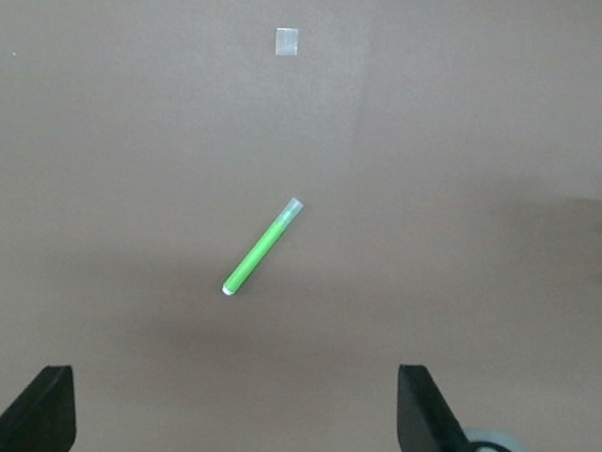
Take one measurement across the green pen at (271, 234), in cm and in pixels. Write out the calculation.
Actual size: about 13.1 cm
Edge pixels: (225, 292), (299, 201)
Size in pixels = sqrt((299 - 225)^2 + (292 - 201)^2) = 117 px
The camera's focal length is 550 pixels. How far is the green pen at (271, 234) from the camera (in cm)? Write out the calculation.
Distance from the camera = focal length * actual size / size in pixels = 550 * 13.1 / 117 = 61.6 cm
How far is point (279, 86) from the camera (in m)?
0.605
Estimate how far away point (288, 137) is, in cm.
60.9
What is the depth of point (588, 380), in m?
0.628
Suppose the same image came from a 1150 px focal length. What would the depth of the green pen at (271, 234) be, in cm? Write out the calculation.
Distance from the camera = focal length * actual size / size in pixels = 1150 * 13.1 / 117 = 128.8 cm
